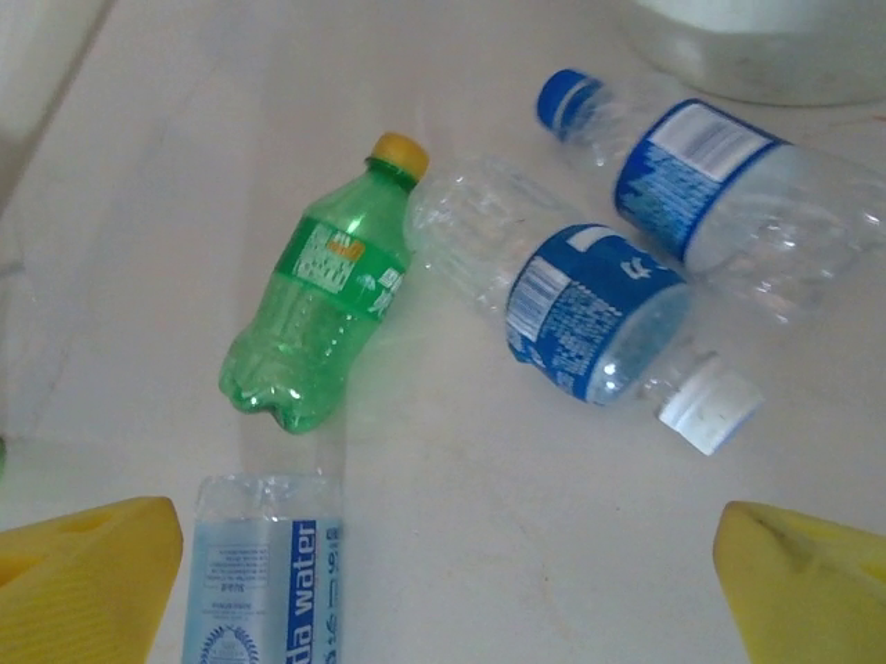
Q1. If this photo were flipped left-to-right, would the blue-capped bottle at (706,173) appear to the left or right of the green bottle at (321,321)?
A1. left

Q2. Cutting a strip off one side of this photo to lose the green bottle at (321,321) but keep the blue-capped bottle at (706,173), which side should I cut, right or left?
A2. left

